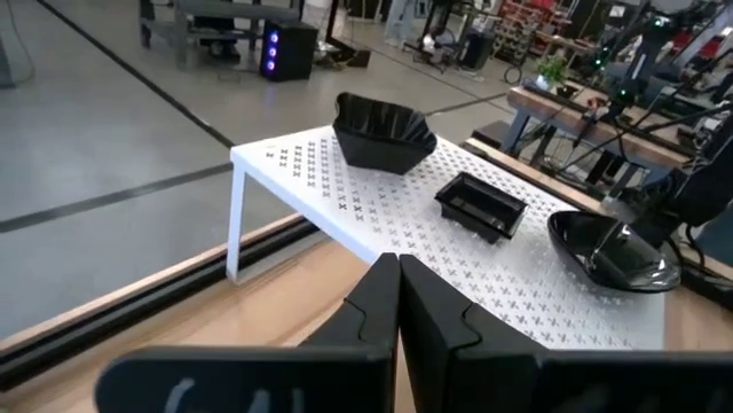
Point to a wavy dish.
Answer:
(384, 130)

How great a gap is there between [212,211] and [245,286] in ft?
4.75

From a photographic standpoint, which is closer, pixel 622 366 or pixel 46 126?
pixel 622 366

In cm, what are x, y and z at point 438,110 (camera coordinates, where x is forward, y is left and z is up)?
(351.2, -65.1, 93.8)

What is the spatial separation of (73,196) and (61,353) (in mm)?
1661

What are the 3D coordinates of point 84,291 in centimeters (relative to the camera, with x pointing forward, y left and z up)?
(123.1, 95.6, -27.4)

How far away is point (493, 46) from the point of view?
5.12 meters

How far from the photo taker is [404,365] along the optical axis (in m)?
0.35

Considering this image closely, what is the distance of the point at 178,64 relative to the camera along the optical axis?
3.08m

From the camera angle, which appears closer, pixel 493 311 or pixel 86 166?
pixel 493 311

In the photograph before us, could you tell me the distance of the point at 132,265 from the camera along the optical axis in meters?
1.35

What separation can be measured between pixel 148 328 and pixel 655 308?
39.5cm

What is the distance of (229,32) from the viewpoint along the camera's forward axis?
3370mm

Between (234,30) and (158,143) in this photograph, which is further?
(234,30)

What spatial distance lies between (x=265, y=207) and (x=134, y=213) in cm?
54.8

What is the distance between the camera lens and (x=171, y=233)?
1.52 m

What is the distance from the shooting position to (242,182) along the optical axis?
0.30m

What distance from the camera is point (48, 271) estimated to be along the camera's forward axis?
4.151 ft
